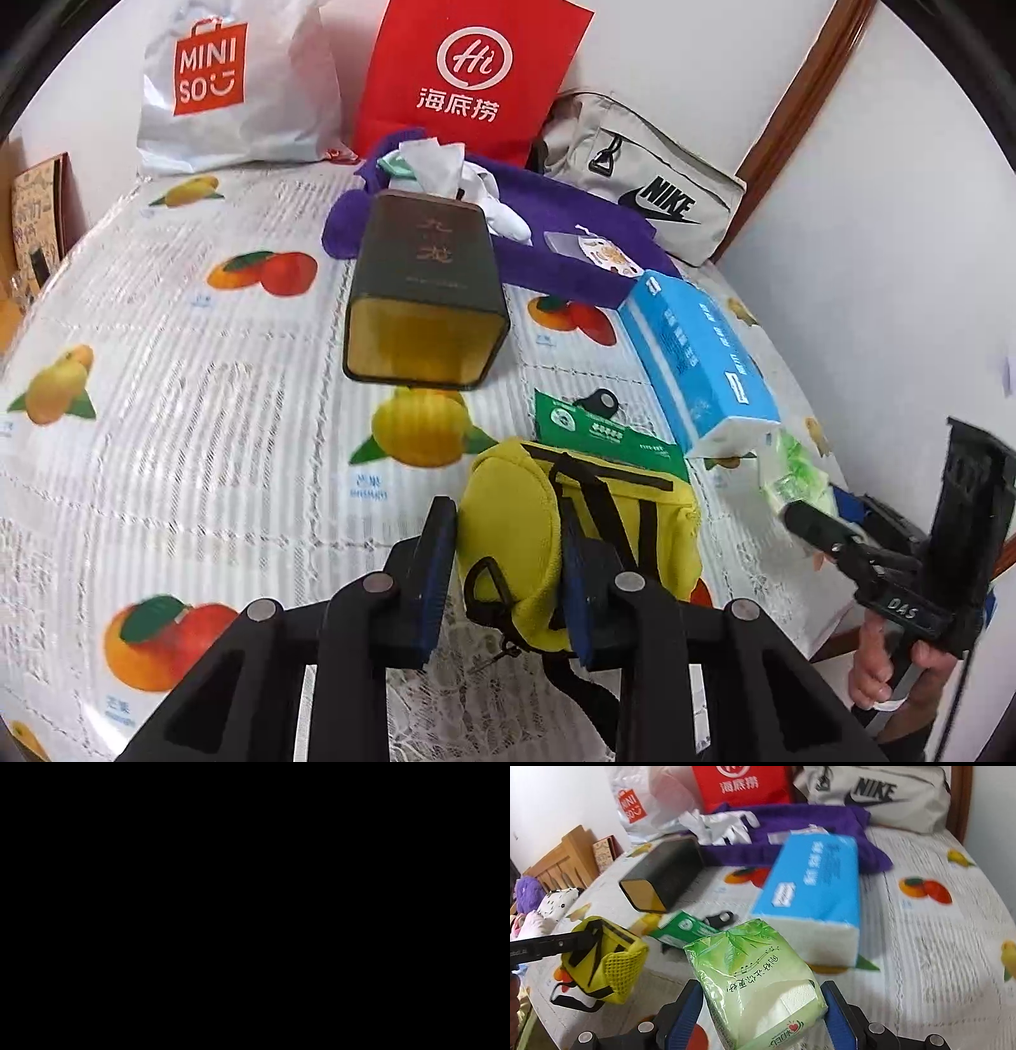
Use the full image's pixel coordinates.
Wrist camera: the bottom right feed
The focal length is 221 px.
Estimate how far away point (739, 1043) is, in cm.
8.8
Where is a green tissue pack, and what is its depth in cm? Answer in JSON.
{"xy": [756, 988], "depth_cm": 10.0}
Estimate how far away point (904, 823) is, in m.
0.350
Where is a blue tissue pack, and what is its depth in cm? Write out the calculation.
Pixel: (814, 891)
Endpoints: (757, 896), (859, 900)
Span in pixels = sqrt((859 - 757)^2 + (900 - 896)^2) = 102 px
Real span ≈ 8.5 cm
Distance = focal length * real span / span in pixels = 221 * 8.5 / 102 = 18.4 cm
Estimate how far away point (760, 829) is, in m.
0.424
